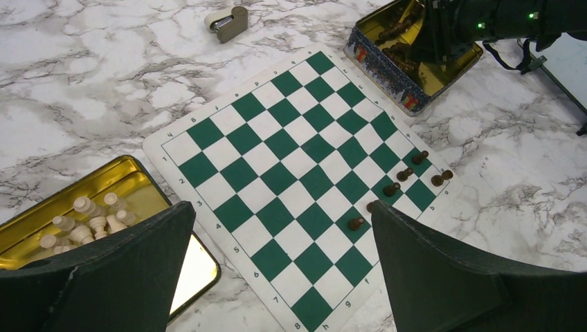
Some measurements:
In the pointing direction, the distance still to close between the jaws and the board at column 288, row 152 is 20.6cm.
The gold tin at column 121, row 178 lies roughly 28.4cm from the fingertips.
From the fingertips, the distance to the dark brown pawn at column 439, row 179 comes to 36.4cm.
